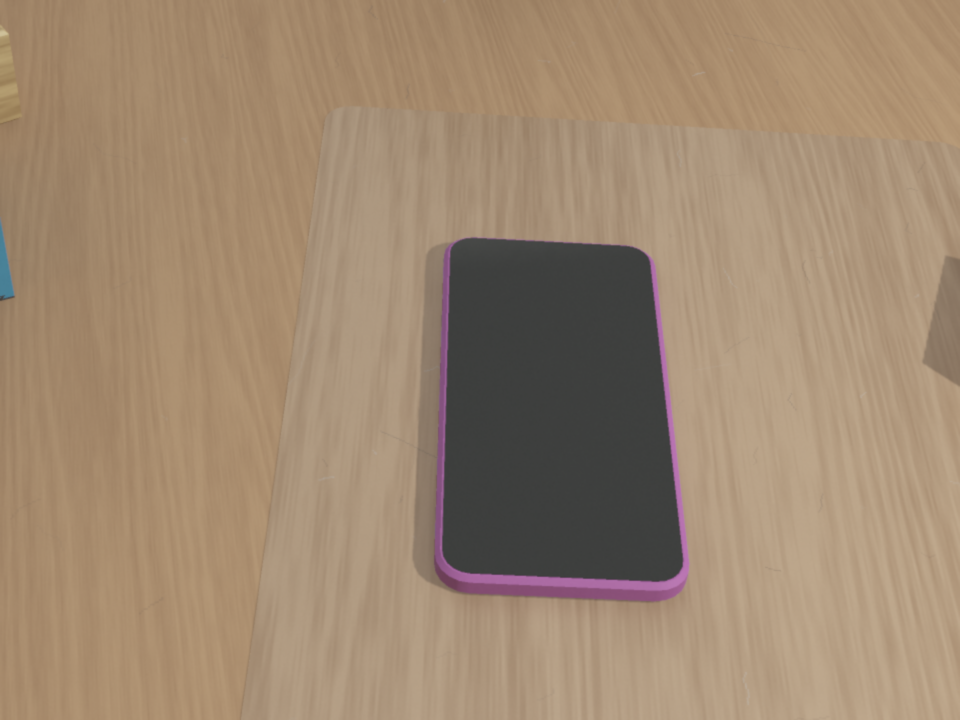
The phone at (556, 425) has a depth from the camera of 50.6 centimetres.
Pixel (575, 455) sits 49.7 centimetres from the camera.
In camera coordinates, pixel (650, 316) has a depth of 54.5 centimetres.
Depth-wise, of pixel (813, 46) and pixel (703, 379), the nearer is pixel (703, 379).
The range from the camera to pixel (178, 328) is 53.9 centimetres.
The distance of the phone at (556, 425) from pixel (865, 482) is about 9.9 centimetres.
